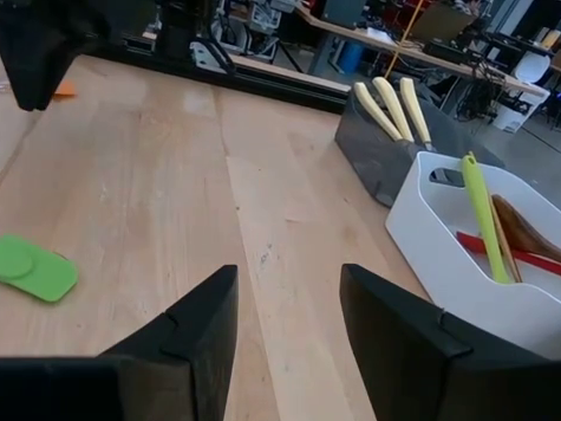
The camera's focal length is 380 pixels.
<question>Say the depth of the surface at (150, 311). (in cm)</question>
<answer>~23.4 centimeters.</answer>
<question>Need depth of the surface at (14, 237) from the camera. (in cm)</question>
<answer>~23.5 centimeters.</answer>
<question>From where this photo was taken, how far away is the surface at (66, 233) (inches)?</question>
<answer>~10.2 inches.</answer>
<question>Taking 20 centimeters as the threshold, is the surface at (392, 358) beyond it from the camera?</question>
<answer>No.</answer>
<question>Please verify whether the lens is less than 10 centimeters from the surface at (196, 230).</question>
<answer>No.</answer>
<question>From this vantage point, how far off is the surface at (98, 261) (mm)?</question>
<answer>~249 millimeters.</answer>
